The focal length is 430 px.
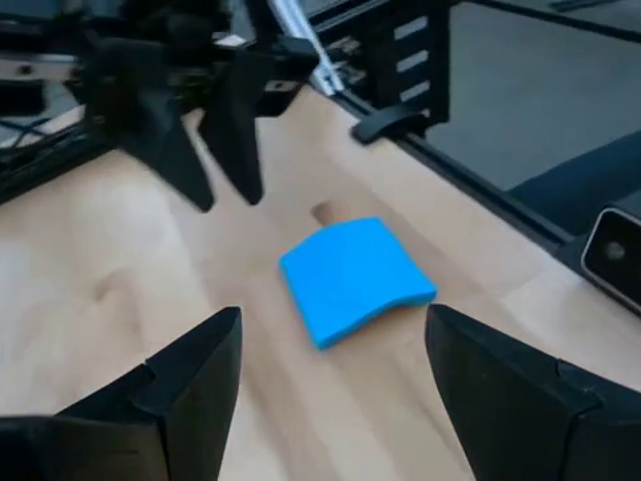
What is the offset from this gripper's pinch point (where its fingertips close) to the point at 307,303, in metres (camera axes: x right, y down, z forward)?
(-0.010, 0.017, 0.143)

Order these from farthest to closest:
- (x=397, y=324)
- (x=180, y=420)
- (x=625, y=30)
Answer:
1. (x=625, y=30)
2. (x=397, y=324)
3. (x=180, y=420)

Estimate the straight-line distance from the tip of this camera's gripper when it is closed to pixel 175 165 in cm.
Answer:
12.2

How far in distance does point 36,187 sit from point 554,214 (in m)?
0.486

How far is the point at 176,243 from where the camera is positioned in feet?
1.085

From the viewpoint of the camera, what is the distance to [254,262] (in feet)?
0.978

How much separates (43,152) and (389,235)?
40.3 cm

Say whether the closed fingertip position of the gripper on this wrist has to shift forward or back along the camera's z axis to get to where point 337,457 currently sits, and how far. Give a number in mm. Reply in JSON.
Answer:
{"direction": "forward", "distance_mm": 90}

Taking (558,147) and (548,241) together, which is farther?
(558,147)

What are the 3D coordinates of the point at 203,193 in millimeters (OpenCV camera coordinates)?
(-53, -21, 193)

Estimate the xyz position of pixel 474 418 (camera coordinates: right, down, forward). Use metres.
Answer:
(0.030, 0.034, 0.085)

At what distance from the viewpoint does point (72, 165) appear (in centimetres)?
45.3

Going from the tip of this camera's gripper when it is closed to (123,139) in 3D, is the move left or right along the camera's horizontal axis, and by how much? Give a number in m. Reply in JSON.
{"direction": "left", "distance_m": 0.100}

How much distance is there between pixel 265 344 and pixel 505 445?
0.618 ft

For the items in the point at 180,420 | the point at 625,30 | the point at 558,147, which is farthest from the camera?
the point at 625,30

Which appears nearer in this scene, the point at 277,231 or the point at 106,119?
the point at 106,119

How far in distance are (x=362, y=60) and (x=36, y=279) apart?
44.5 cm

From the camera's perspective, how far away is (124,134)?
0.681 feet

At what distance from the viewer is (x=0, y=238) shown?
1.300 feet

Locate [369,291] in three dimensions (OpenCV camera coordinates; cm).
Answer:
(2.7, 2.9, 24.5)

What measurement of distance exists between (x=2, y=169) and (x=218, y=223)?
0.293m

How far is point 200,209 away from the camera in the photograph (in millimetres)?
198

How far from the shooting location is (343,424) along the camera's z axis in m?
0.210

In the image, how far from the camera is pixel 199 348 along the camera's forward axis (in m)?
0.079

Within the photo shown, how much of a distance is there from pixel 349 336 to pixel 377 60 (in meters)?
0.423

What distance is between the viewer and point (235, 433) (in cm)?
21.7

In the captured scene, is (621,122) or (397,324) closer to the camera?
(397,324)
